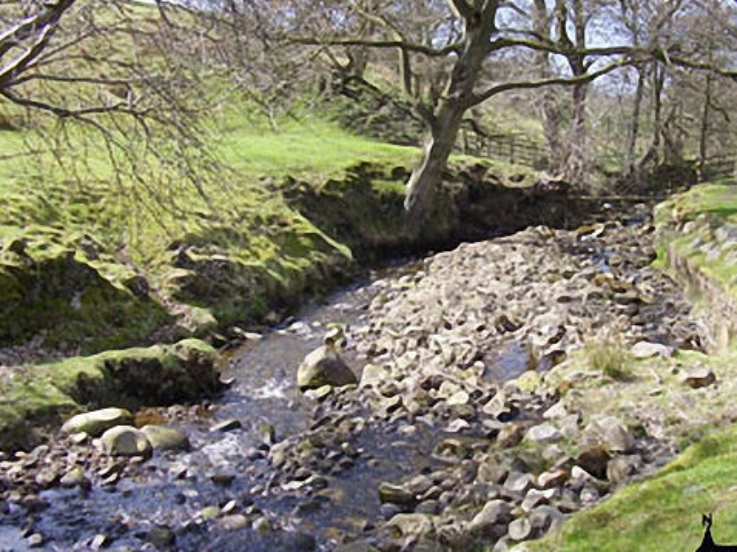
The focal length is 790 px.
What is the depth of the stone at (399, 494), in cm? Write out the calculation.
Endpoints: (377, 491), (416, 497)
Physical size ≈ 30.2 cm
Size in the image = √((416 - 377)² + (497 - 491)²) = 39 px
Depth = focal length × physical size / size in the image = 790 × 30.2 / 39 = 611.7 cm
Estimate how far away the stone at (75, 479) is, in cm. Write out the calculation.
Endpoints: (59, 481), (90, 481)
Physical size ≈ 25.2 cm
Size in the image = 90 - 59 = 31 px
Depth = focal length × physical size / size in the image = 790 × 25.2 / 31 = 642.2 cm
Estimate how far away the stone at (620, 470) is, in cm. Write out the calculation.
Endpoints: (606, 470), (637, 470)
Physical size ≈ 22.7 cm
Size in the image = 637 - 606 = 31 px
Depth = focal length × physical size / size in the image = 790 × 22.7 / 31 = 578.5 cm
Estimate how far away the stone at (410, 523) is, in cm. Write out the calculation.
Endpoints: (386, 525), (434, 525)
Physical size ≈ 32.9 cm
Size in the image = 434 - 386 = 48 px
Depth = focal length × physical size / size in the image = 790 × 32.9 / 48 = 541.5 cm
